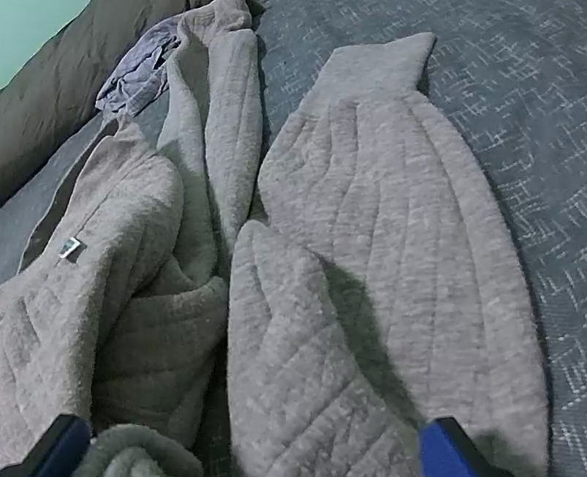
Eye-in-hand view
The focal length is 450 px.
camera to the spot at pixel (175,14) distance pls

Around 67.4 cm.

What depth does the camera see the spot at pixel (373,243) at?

Roughly 19.1 cm.

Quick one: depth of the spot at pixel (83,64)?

Estimated at 72.4 cm.

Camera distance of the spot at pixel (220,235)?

Around 25.9 cm.

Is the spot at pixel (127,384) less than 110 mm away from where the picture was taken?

No

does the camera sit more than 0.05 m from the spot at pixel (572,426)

Yes

